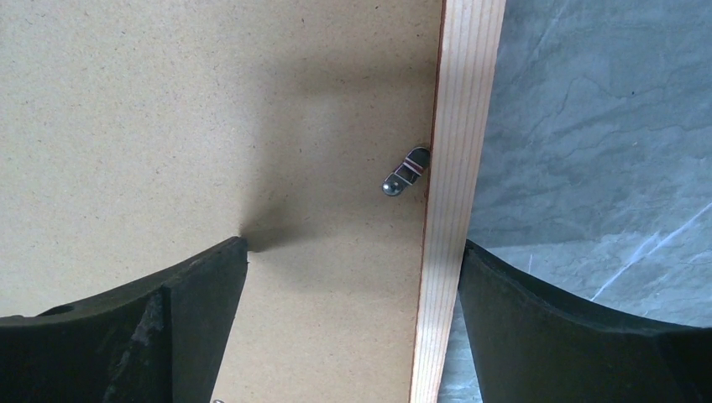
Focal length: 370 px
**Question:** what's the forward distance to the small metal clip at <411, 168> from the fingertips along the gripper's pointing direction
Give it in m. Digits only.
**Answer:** 0.013

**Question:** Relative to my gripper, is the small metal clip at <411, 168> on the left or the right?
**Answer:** right

